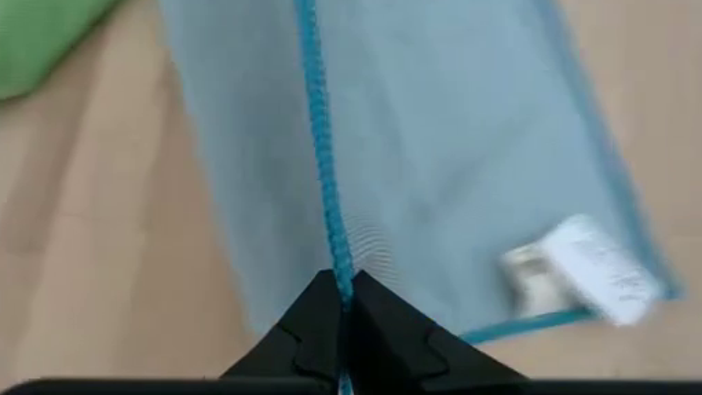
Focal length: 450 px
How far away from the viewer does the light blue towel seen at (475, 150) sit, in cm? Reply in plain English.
The depth of the light blue towel seen at (475, 150) is 23.2 centimetres.
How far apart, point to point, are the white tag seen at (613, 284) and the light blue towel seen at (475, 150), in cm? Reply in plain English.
The real-world distance between the white tag seen at (613, 284) and the light blue towel seen at (475, 150) is approximately 9.2 centimetres.
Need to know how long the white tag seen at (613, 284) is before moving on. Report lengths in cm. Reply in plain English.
Taking its longest dimension, the white tag seen at (613, 284) measures about 5.7 centimetres.
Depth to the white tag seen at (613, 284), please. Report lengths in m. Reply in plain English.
From the lens, the white tag seen at (613, 284) is about 0.215 metres away.
